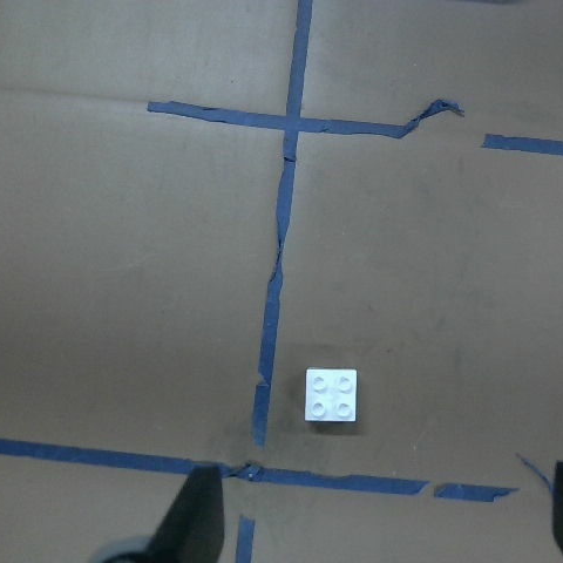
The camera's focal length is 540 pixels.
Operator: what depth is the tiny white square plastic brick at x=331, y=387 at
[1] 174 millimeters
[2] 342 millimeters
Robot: 2
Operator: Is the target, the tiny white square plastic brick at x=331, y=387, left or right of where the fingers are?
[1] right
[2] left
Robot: 2
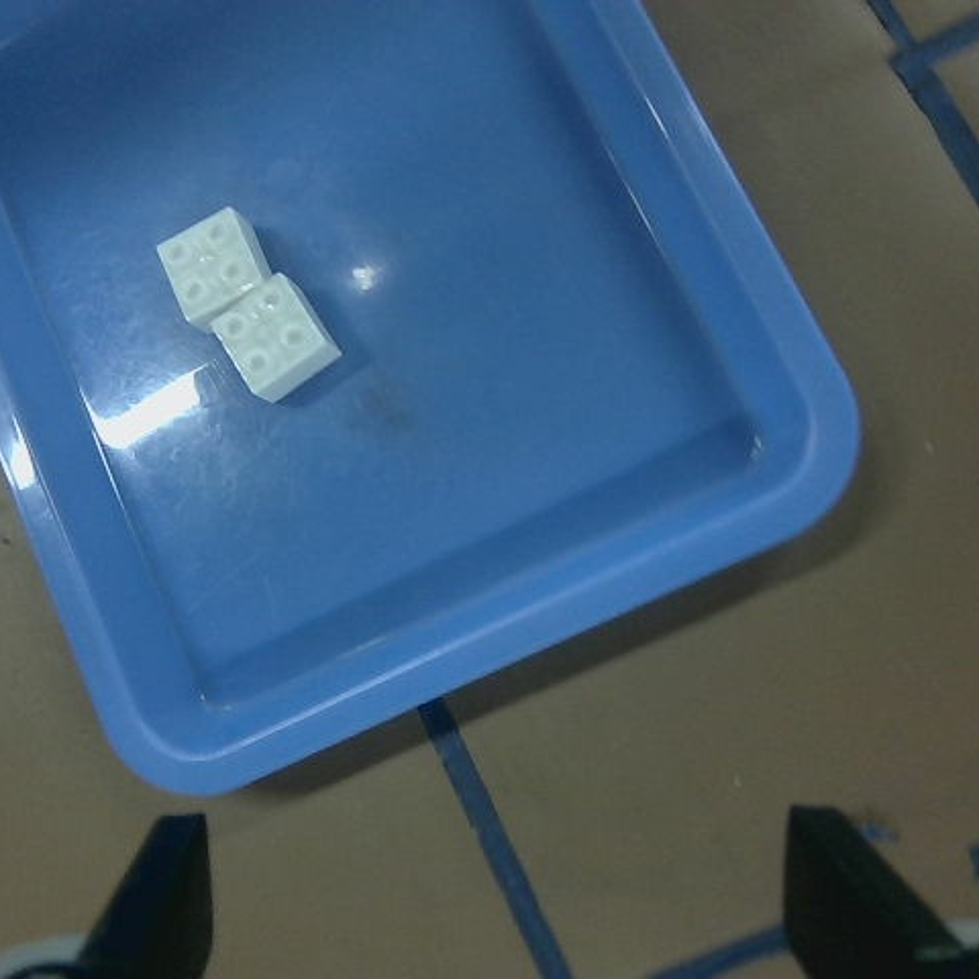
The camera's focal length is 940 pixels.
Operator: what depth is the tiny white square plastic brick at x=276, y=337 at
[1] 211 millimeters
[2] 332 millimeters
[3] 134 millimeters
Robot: 2
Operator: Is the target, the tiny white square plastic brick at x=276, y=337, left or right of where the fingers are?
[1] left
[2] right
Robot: 1
